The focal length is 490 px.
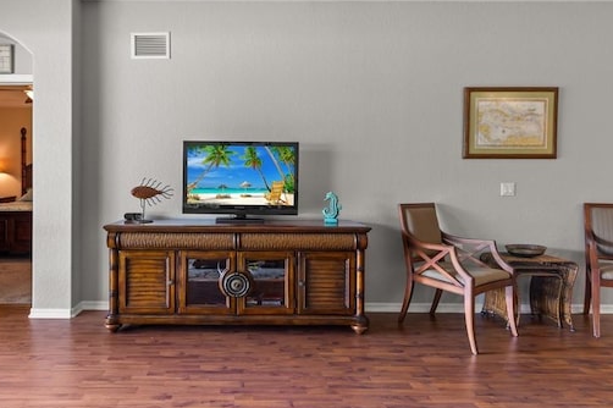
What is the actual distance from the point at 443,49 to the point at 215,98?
6.43 ft

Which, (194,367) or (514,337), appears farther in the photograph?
(514,337)

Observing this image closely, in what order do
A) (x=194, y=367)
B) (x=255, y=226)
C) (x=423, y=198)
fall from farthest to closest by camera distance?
(x=423, y=198), (x=255, y=226), (x=194, y=367)

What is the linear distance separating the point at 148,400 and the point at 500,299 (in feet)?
8.96

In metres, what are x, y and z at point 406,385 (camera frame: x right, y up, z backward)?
(0.54, -0.99, -2.73)

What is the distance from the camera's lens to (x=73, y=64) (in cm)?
384

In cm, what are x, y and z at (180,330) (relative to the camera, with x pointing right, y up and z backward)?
(-93, -93, -362)

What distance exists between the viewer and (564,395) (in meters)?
2.66

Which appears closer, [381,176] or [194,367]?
[194,367]

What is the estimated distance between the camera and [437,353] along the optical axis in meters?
3.24

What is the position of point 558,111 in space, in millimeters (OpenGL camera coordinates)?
(2112, 775, -4141)

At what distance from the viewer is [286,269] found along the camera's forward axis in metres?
3.57

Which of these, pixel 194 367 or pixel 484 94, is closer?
pixel 194 367

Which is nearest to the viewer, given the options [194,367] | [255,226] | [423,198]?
[194,367]

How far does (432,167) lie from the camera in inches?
164

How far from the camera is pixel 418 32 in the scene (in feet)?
13.4

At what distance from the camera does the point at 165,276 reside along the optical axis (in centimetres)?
355

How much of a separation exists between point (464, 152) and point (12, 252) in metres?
5.74

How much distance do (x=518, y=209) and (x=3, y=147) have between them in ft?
26.7

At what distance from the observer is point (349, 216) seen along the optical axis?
4.17 m

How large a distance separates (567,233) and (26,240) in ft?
20.5

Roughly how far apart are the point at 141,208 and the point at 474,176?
9.26 feet

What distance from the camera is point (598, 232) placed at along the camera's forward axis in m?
4.08
